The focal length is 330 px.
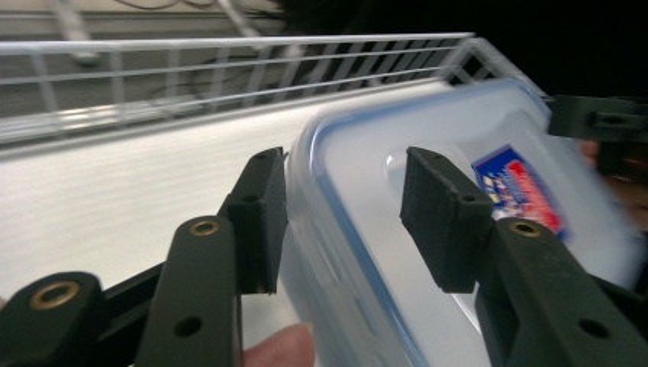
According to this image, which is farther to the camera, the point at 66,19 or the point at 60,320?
the point at 66,19

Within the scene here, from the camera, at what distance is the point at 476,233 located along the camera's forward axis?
0.270ft

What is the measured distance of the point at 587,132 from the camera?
190mm

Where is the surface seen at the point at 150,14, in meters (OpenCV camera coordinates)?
(-0.843, -0.822, 1.598)

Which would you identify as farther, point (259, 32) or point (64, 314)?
point (259, 32)

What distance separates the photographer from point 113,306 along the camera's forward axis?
2.60 inches

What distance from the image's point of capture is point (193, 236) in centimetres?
7.2

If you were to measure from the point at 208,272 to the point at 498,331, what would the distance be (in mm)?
62

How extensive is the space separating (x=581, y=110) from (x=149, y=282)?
8.84 inches

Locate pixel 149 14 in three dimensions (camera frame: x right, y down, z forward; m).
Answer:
(-0.849, -0.820, 1.594)

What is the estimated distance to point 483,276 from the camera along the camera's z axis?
8.1 cm

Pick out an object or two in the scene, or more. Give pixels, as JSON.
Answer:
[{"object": "container", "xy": [359, 259]}]

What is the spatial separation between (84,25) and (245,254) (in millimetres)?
1755

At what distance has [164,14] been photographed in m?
1.64

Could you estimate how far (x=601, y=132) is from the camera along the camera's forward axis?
0.19 m

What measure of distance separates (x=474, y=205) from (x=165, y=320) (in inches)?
2.71

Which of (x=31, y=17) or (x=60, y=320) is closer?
(x=60, y=320)

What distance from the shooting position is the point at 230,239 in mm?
71
